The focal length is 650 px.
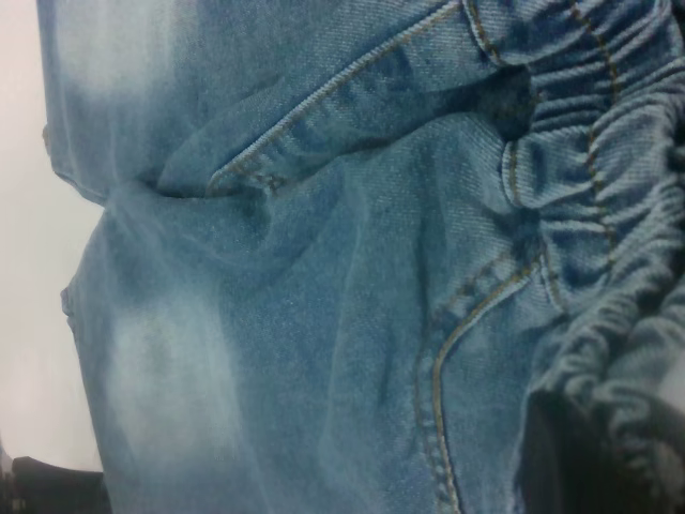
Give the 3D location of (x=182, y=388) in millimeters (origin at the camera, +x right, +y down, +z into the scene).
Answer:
(-85, 69, 361)

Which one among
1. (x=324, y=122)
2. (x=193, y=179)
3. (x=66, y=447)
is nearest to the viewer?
(x=324, y=122)

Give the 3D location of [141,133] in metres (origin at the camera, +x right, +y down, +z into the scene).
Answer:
(-0.109, -0.073, 0.368)

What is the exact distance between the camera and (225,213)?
0.29 meters

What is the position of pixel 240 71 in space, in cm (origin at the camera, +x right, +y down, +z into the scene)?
(-4.2, -8.4, 28.6)

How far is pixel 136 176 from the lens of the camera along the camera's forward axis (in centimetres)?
37.5

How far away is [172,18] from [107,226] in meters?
0.13

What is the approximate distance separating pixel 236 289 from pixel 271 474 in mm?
89

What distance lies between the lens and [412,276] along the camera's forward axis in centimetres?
20.6

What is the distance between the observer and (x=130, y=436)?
0.38 metres

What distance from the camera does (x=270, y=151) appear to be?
10.37 inches

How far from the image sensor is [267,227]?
0.28m

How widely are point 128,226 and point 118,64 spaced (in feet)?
0.31

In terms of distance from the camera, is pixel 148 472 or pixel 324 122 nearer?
pixel 324 122

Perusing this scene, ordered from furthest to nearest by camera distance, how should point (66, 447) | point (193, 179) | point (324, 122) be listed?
point (66, 447) > point (193, 179) > point (324, 122)

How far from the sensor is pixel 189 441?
0.36m

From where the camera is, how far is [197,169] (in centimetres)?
30.6

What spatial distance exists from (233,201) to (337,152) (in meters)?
0.07

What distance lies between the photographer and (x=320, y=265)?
0.861 feet

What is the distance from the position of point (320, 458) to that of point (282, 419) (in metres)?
0.04

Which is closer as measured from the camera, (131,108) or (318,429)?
(318,429)

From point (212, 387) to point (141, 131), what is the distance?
14.8 centimetres
